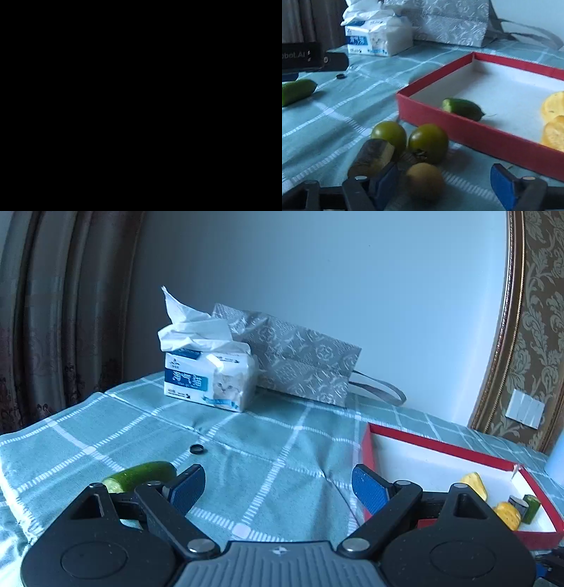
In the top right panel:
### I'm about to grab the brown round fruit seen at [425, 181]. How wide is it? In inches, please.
approximately 1.1 in

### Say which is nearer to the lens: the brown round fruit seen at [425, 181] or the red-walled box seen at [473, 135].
the brown round fruit

